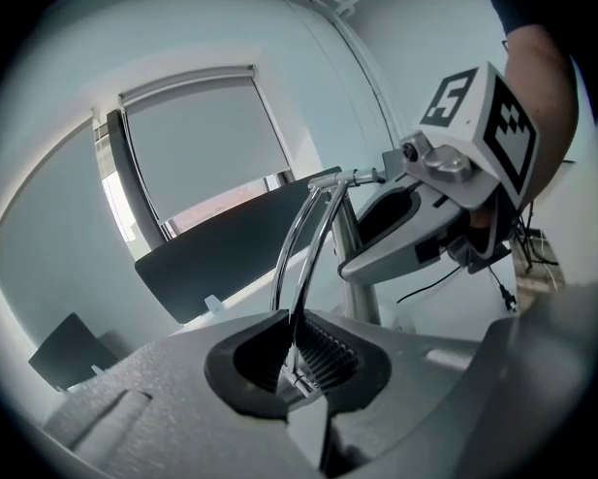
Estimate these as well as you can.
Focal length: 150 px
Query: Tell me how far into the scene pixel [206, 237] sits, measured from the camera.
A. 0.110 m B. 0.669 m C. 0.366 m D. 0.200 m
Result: C.
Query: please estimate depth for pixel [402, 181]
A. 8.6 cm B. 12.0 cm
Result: B.
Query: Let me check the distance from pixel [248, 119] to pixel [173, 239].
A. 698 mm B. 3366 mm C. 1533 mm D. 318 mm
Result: A.
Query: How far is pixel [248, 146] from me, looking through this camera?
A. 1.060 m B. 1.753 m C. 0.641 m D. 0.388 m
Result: C.
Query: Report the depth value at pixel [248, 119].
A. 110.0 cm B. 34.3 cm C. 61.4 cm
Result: C.
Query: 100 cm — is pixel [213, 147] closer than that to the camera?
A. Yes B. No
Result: A.
